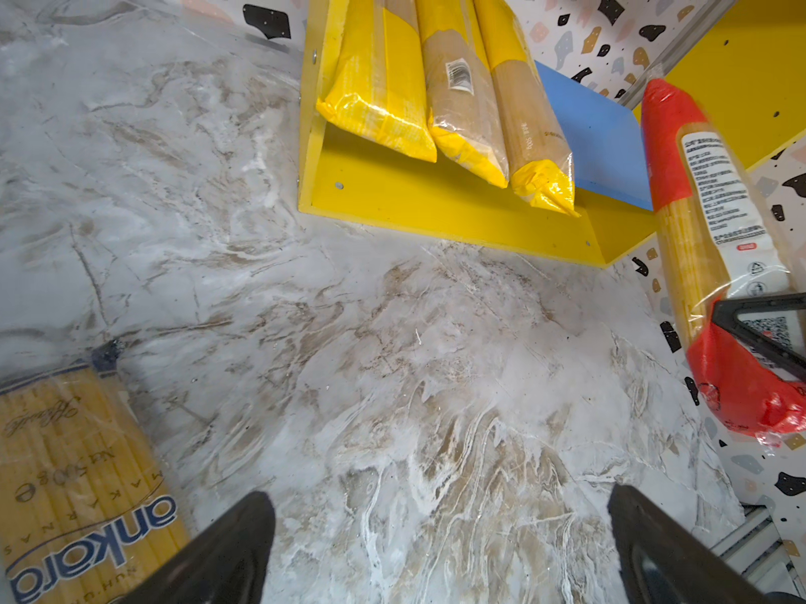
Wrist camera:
Is it an upward or downward move in the gripper's image to point at the yellow spaghetti pack near [374, 103]? Tell me briefly. Direction: up.
What's the approach distance from the fingertips to the yellow spaghetti pack near [374, 103], in centimeters? Tell me briefly. 21.8 cm in the pointing direction.
L/R offset to the yellow spaghetti pack near [374, 103] from the tips, in centimeters? Tell me briefly. For the yellow spaghetti pack near [374, 103]: 4.6 cm left.
